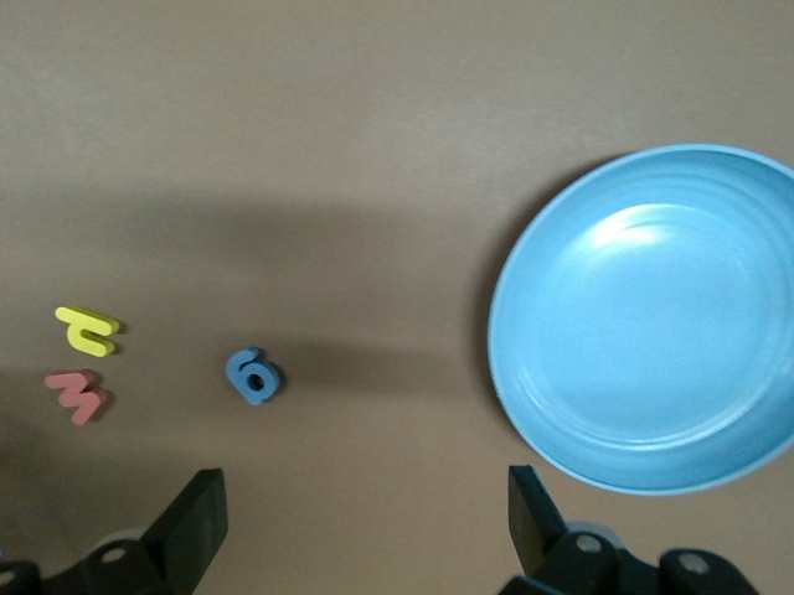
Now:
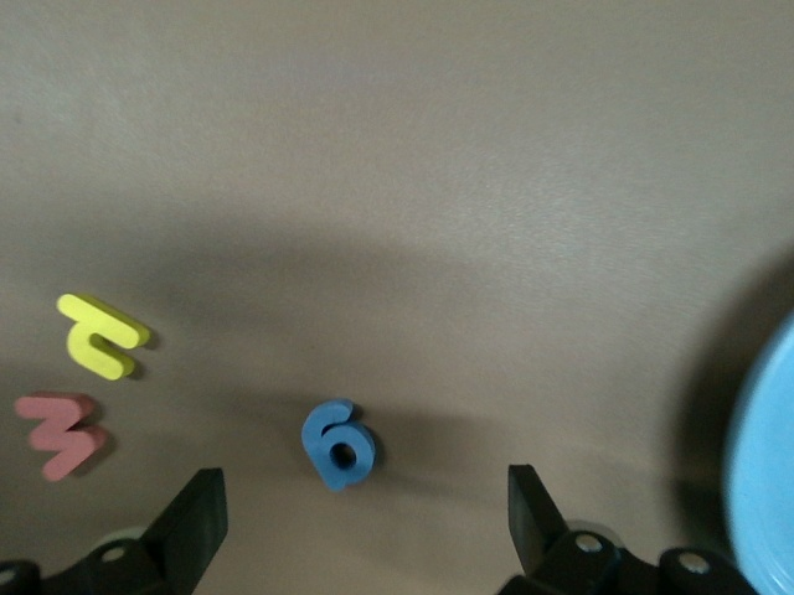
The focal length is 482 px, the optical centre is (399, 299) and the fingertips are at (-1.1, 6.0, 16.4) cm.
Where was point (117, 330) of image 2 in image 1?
[97, 325]
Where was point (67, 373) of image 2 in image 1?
[72, 356]
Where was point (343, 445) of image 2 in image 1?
[254, 375]
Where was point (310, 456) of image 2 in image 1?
[234, 385]
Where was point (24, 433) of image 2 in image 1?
[54, 398]
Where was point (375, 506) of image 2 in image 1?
[284, 411]
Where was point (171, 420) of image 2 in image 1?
[145, 377]
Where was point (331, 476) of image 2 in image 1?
[250, 395]
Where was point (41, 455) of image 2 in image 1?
[68, 410]
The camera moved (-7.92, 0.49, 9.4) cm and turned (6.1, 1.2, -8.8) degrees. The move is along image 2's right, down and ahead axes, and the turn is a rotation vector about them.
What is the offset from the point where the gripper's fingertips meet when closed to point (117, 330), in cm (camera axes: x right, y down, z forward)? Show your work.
In image 1: (97, 325)
Lens distortion: small
Corrected for the turn = (97, 325) rotated by (-6.1, -1.2, 8.8) degrees = (76, 329)
Shift in x = 76 - 117 = -41 px
Pixels from centre = 76 - 399 = -323 px
Depth = (focal length * move right - pixels from centre * move ahead) / shift = (482 * (-7.92) - (-323) * 9.4) / (-41) = (-3817.44 - (-3036.2)) / (-41) = -781.24 / (-41) = 19.1 cm
Right of the camera ~ -11.4 cm
Down from the camera ~ 1.2 cm
Offset = (right, down, depth) - fingertips = (-11.4, 1.2, 19.1) - (-1.1, 6.0, 16.4) = (-10.3, -4.8, 2.7) cm
Between the fingers? no
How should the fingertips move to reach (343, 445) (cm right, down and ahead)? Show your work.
In image 1: (254, 375)
Lens distortion: small
Corrected for the turn = (254, 375) rotated by (-6.1, -1.2, 8.8) degrees = (226, 404)
Shift in x = 226 - 343 = -117 px
Pixels from centre = 226 - 399 = -173 px
Depth = (focal length * move right - pixels from centre * move ahead) / shift = (482 * (-7.92) - (-173) * 9.4) / (-117) = (-3817.44 - (-1626.2)) / (-117) = -2191.24 / (-117) = 18.7 cm
Right of the camera = (x - centre x) * depth / focal length = (343 - 399) * 18.7 / 482 = -2.2 cm
Down from the camera = (y - centre y) * depth / focal length = (445 - 299) * 18.7 / 482 = 5.7 cm
Offset = (right, down, depth) - fingertips = (-2.2, 5.7, 18.7) - (-1.1, 6.0, 16.4) = (-1.1, -0.3, 2.3) cm
Between the fingers? no
